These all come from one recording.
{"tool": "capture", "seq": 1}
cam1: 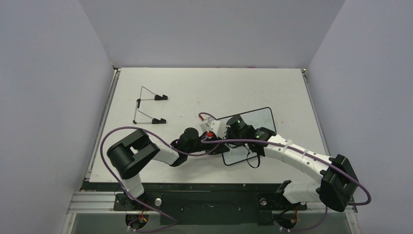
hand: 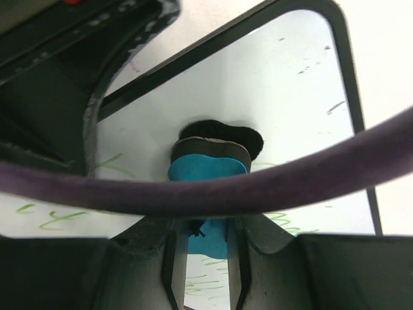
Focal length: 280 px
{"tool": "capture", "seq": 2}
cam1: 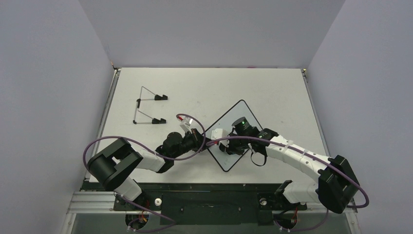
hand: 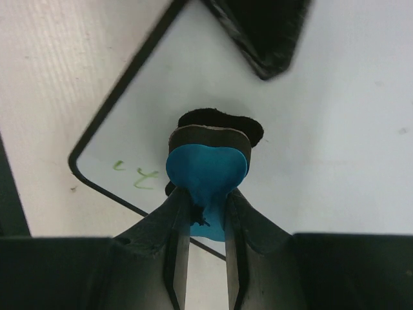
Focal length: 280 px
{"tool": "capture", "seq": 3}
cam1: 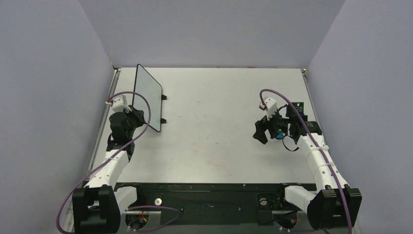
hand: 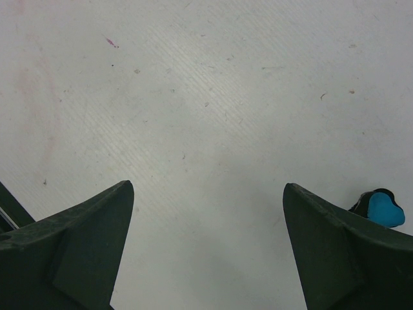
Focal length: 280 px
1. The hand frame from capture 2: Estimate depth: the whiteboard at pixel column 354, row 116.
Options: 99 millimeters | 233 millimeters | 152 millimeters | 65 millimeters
233 millimeters
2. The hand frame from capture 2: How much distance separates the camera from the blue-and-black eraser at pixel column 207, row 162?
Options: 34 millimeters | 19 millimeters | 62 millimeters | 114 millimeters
114 millimeters
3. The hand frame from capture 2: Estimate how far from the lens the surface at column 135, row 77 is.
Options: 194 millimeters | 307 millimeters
194 millimeters
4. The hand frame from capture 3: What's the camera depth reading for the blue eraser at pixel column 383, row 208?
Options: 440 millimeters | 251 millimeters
251 millimeters
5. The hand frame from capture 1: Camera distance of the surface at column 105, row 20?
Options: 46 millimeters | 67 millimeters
67 millimeters
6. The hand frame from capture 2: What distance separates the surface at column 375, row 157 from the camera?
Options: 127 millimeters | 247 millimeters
247 millimeters
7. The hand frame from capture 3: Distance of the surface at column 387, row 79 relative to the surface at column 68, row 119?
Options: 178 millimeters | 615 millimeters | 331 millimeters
331 millimeters
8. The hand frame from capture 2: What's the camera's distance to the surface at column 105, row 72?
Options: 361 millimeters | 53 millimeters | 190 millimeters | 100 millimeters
190 millimeters
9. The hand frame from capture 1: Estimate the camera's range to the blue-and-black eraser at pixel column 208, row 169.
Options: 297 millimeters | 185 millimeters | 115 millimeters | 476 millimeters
115 millimeters
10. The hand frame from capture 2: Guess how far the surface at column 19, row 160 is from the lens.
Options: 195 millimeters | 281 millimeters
195 millimeters
